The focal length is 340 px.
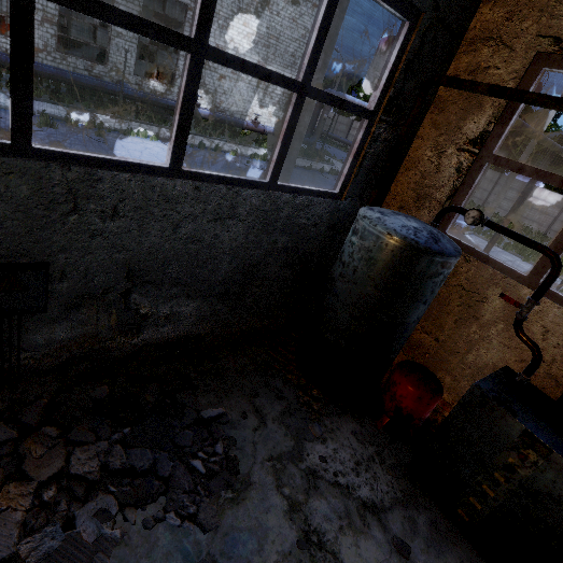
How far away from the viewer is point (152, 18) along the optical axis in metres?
28.6

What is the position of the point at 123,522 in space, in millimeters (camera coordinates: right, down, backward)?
(-1431, 2147, -3192)

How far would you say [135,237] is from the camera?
3.65 metres

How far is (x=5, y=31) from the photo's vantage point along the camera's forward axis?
19346mm

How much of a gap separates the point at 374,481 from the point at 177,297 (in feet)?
11.0

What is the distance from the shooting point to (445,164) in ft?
16.6

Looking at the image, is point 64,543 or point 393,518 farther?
point 393,518

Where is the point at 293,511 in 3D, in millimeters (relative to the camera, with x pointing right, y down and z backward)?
(112, 2403, -3824)

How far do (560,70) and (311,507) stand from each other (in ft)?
18.8

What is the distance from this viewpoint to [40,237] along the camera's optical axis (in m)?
3.11

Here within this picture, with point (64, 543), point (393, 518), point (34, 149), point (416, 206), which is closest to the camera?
point (34, 149)

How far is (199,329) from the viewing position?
510 centimetres

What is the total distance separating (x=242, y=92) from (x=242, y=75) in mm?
1180

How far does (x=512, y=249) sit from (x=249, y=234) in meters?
20.8

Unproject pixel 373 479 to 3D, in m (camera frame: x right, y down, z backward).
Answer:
(1.12, 2.42, -4.50)

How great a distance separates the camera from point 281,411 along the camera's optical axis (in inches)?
192

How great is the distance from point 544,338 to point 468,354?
36.5 inches

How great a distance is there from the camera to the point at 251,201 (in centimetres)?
427

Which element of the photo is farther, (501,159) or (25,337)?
(501,159)

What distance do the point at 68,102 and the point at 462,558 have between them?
21513mm

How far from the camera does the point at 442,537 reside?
13.8ft

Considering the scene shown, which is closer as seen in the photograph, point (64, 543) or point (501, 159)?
point (64, 543)

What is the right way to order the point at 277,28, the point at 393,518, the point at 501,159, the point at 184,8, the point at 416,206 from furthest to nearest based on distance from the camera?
the point at 277,28 → the point at 184,8 → the point at 416,206 → the point at 501,159 → the point at 393,518
